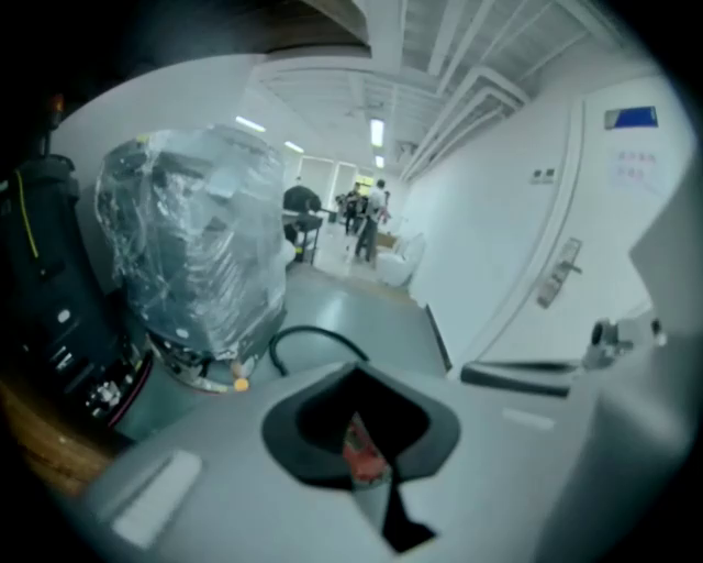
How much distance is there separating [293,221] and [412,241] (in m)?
2.012

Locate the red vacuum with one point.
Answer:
[359, 449]

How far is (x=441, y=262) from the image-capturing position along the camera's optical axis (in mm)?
1799

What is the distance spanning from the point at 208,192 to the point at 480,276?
1.529 metres

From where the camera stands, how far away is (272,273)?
2.532ft

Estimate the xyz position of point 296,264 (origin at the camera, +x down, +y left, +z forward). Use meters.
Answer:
(-0.225, 0.686, 1.976)

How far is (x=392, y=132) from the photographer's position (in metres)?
2.668

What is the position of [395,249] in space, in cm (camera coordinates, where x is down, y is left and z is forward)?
(-72.6, -95.6, 346.1)

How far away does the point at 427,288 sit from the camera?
1961 mm

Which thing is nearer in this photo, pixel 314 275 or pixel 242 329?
pixel 242 329

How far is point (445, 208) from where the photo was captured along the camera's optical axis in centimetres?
203.0

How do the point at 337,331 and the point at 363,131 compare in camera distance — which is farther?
the point at 363,131

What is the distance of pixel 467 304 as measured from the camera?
3.668 ft

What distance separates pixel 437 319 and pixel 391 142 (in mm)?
4004

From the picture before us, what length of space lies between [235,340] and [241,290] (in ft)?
0.705

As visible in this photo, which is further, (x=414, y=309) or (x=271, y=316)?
(x=414, y=309)

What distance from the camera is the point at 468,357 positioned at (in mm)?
899

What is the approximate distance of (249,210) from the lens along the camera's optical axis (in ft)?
1.548
